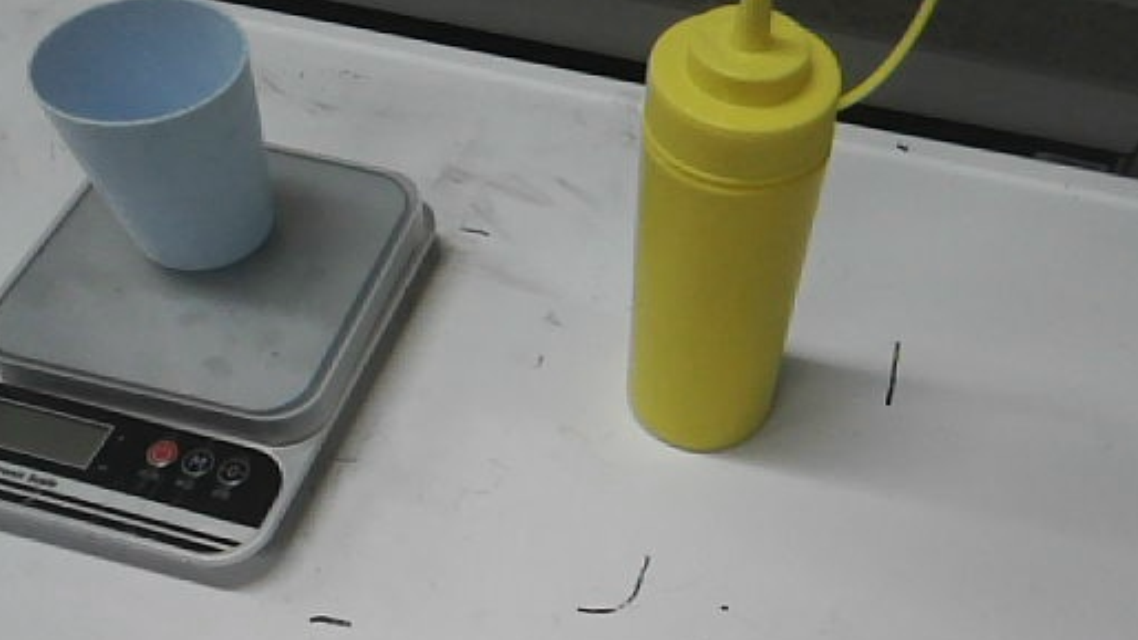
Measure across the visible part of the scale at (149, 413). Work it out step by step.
Actual size ≈ 14.8 cm
Edge pixels: (17, 270), (344, 422)
Apparent size = √((344 - 17)² + (422 - 270)²) = 361 px
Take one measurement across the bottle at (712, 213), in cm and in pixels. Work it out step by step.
Actual size ≈ 5.8 cm
Edge pixels: (638, 206), (810, 224)
Apparent size = √((810 - 638)² + (224 - 206)²) = 173 px
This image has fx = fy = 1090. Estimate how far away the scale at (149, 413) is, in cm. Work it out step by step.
Depth = focal length × actual size / apparent size = 1090 × 14.8 / 361 = 44.7 cm
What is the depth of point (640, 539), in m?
0.44
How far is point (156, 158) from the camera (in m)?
0.39
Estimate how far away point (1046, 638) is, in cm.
42.3
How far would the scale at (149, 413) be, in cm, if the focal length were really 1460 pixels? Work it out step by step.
Depth = focal length × actual size / apparent size = 1460 × 14.8 / 361 = 59.9 cm
